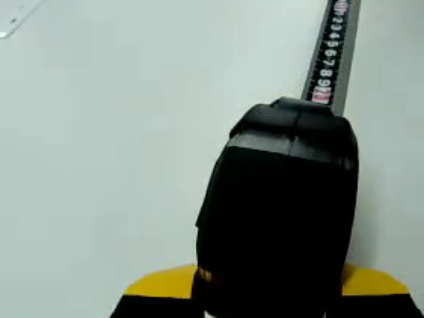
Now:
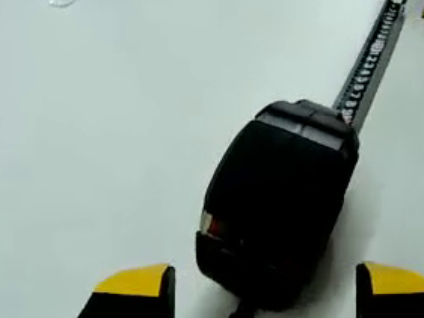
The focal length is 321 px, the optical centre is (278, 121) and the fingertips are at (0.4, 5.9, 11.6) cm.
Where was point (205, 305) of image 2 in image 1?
out of view
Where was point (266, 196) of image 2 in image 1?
[266, 234]
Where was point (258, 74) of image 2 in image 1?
[222, 64]
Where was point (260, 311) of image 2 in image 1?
out of view
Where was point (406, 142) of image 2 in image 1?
[394, 105]
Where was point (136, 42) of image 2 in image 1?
[88, 56]
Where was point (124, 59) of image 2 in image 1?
[79, 77]
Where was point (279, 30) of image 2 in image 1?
[234, 11]
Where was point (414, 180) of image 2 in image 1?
[411, 147]
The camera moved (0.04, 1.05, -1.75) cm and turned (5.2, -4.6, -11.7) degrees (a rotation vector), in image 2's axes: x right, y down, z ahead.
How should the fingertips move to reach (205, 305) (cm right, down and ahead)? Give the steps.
Match in image 1: out of view, so can't triangulate
Depth by eye ≈ 13.8 cm
Right of the camera ≈ -3.6 cm
Down from the camera ≈ 9.1 cm
Offset = (right, down, depth) − fingertips = (-3.6, 9.1, 13.8) − (0.4, 5.9, 11.6) = (-4.0, 3.2, 2.2) cm
Between the fingers? no
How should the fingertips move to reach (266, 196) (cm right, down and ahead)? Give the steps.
Match in image 1: (266, 234)
Lens distortion: small
Without the rotation = (266, 234) rotated by (-5.2, 4.6, 11.7) degrees = (265, 265)
Shift in y = 265 − 196 = 69 px
Pixels from centre = 265 − 121 = 144 px
Depth = (focal length × move down − pixels from centre × move ahead) ÷ shift = (321 × 1.05 − 144 × (-1.75)) ÷ 69 = (337.05 − (-252)) ÷ 69 = 589.05 ÷ 69 = 8.5 cm
Right of the camera = (x − centre x) × depth ÷ focal length = (266 − 278) × 8.5 ÷ 321 = -0.3 cm
Down from the camera = (y − centre y) × depth ÷ focal length = (196 − 121) × 8.5 ÷ 321 = 2.0 cm
Offset = (right, down, depth) − fingertips = (-0.3, 2.0, 8.5) − (0.4, 5.9, 11.6) = (-0.7, -3.9, -3.1) cm
Between the fingers? no
